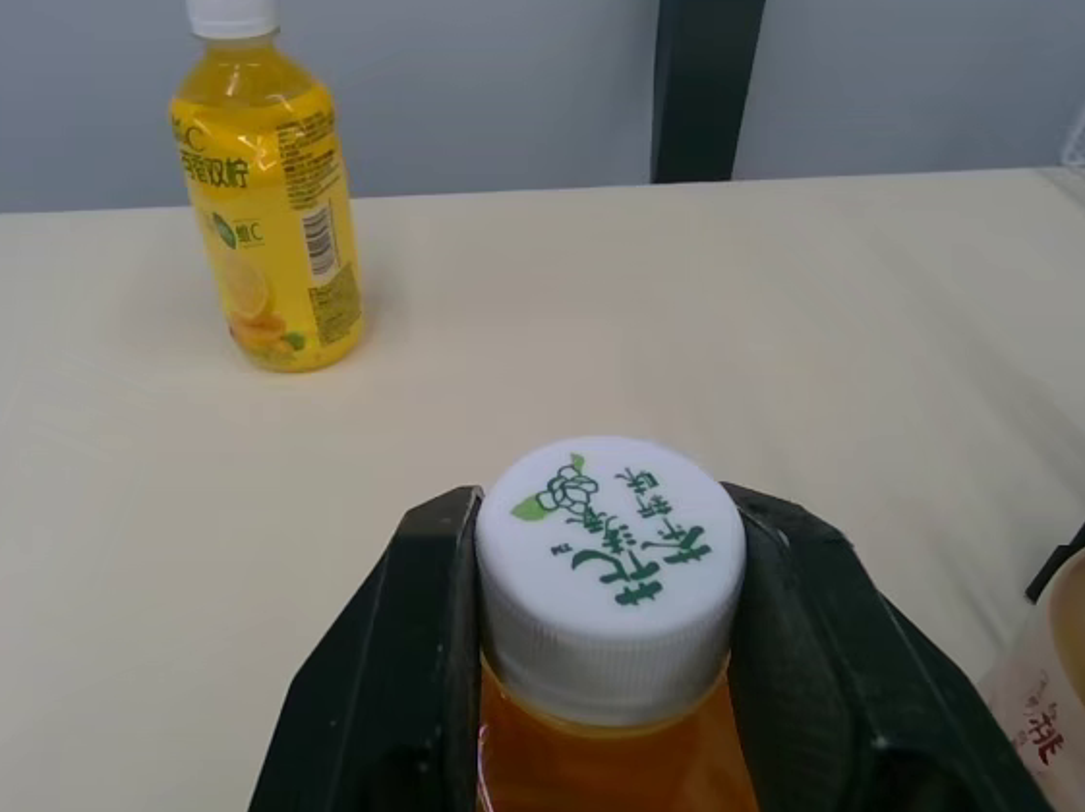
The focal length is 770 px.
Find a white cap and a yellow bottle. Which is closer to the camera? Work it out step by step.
White cap: pixel (612, 546), depth ≈ 8.2 cm
Yellow bottle: pixel (250, 115), depth ≈ 27.5 cm
Depths: 8.2 < 27.5
Closer: white cap
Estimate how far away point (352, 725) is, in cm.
6.1
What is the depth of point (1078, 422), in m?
0.329
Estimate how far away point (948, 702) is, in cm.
6.0
